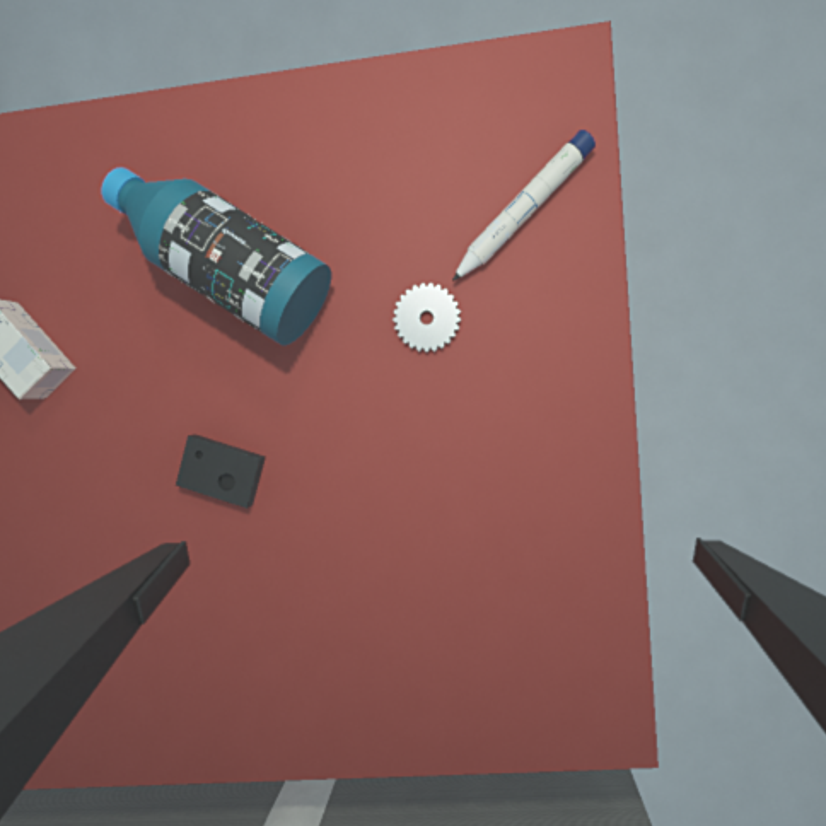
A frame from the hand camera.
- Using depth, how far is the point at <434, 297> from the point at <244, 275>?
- 0.14 meters
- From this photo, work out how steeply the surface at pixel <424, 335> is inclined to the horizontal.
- 0 degrees
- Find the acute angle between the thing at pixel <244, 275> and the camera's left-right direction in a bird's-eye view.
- 32 degrees
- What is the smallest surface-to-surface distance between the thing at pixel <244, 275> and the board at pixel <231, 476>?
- 0.10 meters
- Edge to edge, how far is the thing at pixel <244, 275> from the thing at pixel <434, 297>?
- 0.05 meters
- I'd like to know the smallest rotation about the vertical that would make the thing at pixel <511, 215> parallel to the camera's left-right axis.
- 46 degrees
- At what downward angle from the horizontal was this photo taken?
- 82 degrees
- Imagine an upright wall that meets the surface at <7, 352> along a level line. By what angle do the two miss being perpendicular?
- 0 degrees
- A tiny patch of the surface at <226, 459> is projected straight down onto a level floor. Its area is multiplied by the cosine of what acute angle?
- 1 degree
